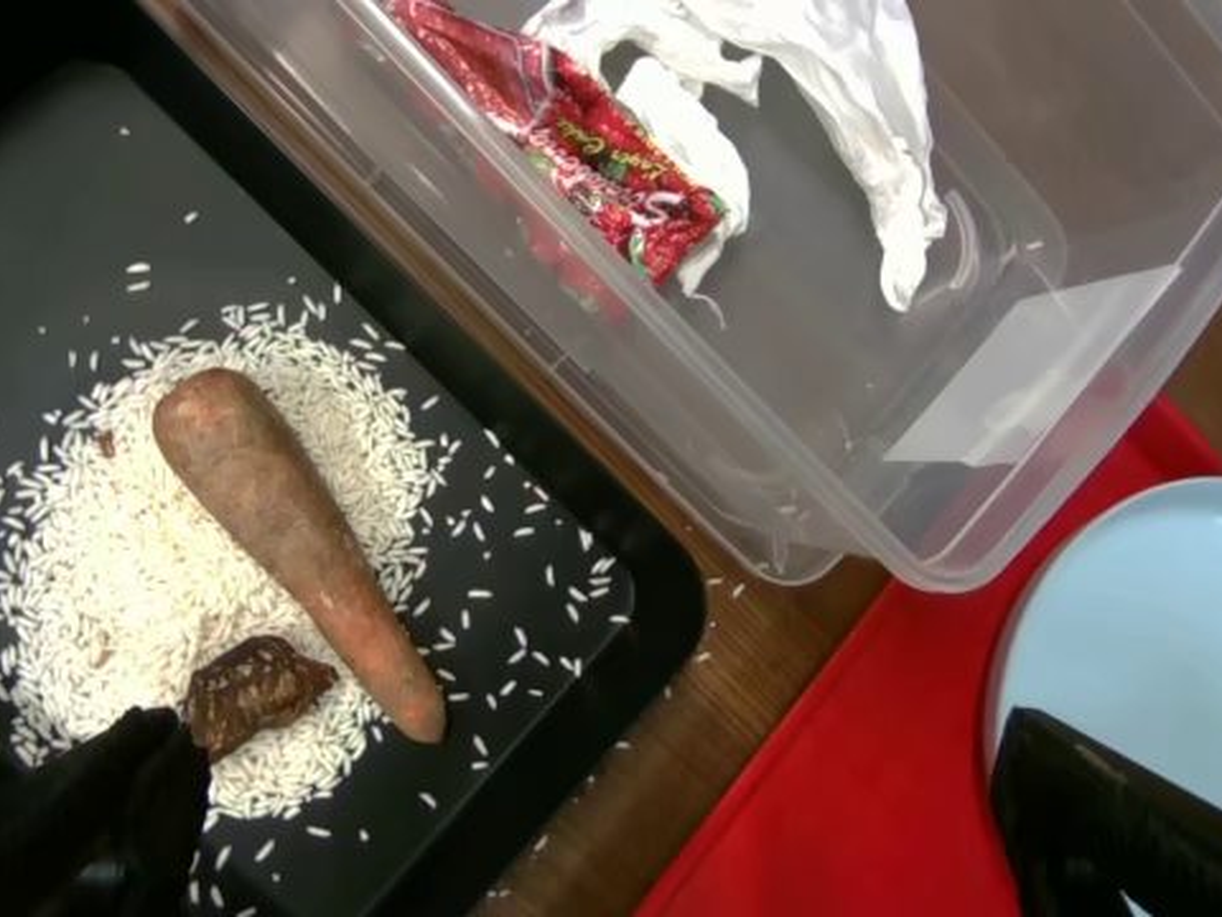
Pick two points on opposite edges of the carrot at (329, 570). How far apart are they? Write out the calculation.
Physical size ≈ 12.0 cm
Endpoints: (181, 386), (444, 714)
Size in the image = √((444 - 181)² + (714 - 386)²) = 420 px
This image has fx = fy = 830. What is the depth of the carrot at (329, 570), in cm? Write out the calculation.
Distance = focal length · physical size / size in the image = 830 · 12.0 / 420 = 23.7 cm
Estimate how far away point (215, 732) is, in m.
0.223
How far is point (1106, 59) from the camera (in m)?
0.256
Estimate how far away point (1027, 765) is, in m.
0.088
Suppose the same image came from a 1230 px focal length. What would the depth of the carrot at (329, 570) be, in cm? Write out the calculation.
Distance = focal length · physical size / size in the image = 1230 · 12.0 / 420 = 35.1 cm
